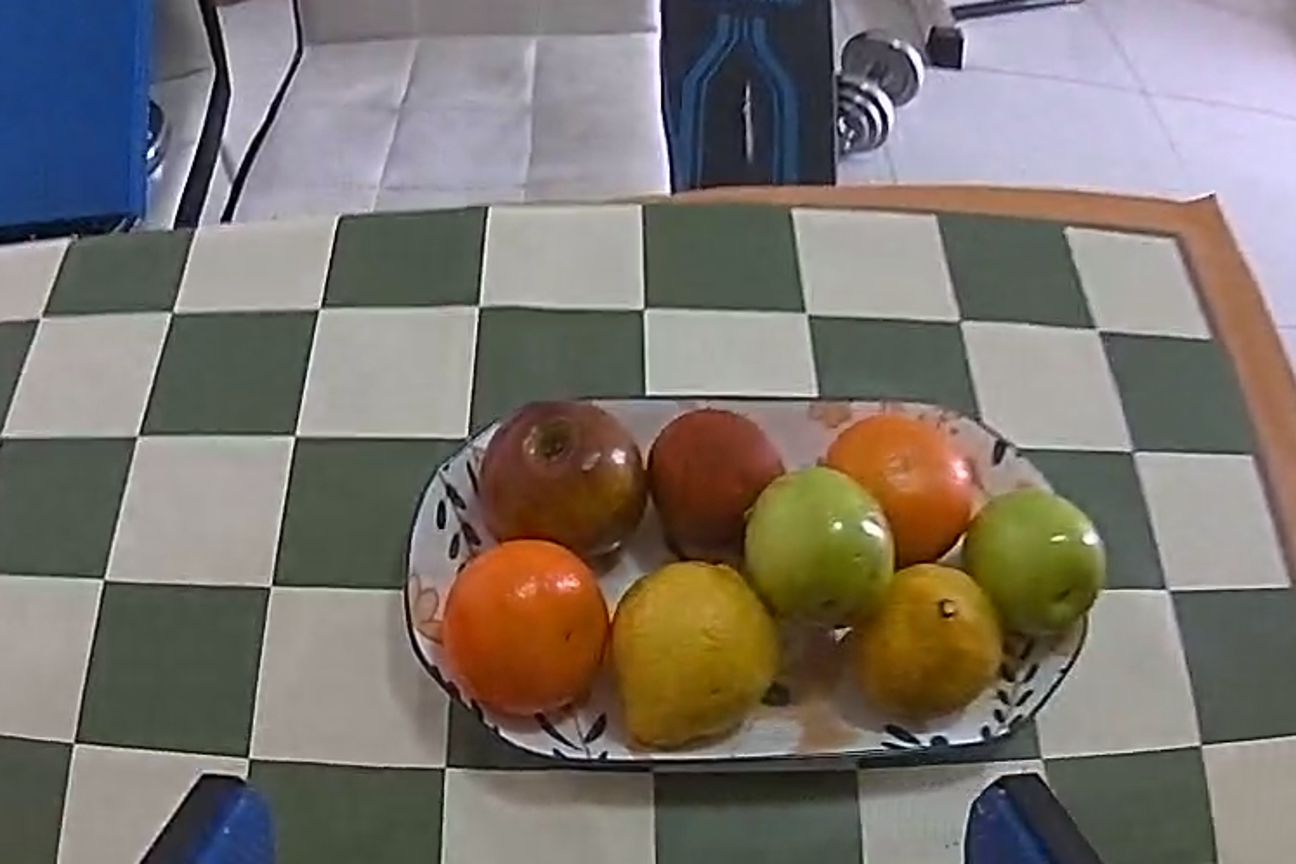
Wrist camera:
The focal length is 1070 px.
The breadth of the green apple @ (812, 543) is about 5.1 cm.
